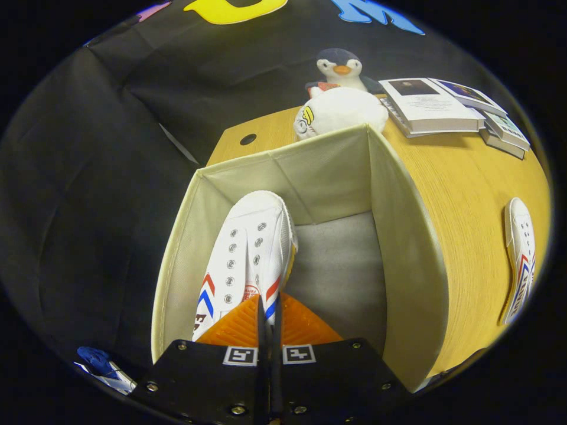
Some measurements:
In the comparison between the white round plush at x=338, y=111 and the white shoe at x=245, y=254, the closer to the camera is the white shoe.
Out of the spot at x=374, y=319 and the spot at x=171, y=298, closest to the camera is the spot at x=171, y=298.
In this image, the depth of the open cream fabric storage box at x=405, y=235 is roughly 12.6 cm.
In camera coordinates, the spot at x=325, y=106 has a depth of 30.1 cm.
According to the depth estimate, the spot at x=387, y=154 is 12.5 cm from the camera.
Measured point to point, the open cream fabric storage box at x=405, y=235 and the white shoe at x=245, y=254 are 12.7 cm apart.
